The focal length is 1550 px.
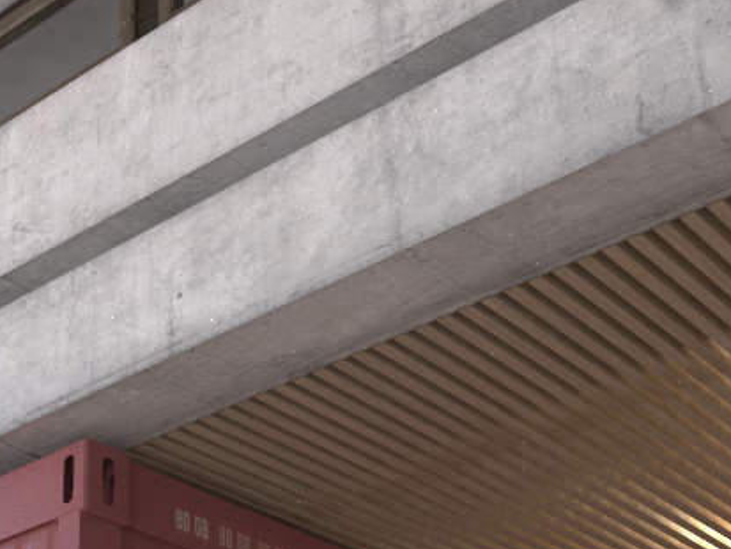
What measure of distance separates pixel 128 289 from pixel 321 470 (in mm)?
900

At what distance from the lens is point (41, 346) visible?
462cm

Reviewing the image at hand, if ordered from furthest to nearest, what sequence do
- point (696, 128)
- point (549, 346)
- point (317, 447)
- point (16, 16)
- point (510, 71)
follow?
point (16, 16), point (317, 447), point (549, 346), point (510, 71), point (696, 128)

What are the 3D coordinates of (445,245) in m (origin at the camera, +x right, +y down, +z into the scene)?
(0.19, -0.07, 3.81)

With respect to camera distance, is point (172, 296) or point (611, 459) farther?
point (611, 459)

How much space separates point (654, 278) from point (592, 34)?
2.17 feet

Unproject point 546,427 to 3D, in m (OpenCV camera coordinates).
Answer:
(0.55, 0.46, 4.71)

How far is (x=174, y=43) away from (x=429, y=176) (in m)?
1.23

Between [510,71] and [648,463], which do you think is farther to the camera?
[648,463]

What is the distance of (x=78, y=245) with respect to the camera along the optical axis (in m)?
4.77

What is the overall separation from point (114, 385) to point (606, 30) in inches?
65.1

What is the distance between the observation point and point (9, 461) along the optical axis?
187 inches

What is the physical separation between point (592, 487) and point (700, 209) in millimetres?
1594

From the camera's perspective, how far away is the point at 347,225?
3977 mm

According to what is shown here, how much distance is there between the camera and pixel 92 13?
5.30 m

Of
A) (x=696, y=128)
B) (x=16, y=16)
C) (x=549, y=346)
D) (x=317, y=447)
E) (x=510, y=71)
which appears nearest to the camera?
(x=696, y=128)

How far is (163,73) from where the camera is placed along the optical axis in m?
4.74

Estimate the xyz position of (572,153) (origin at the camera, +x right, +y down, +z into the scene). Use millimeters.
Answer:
(468, -267, 3597)

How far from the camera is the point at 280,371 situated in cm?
432

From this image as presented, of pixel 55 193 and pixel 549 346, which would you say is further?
pixel 55 193

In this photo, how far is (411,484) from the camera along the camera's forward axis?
16.5 feet

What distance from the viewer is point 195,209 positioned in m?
4.39

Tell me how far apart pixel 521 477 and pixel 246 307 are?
136 centimetres
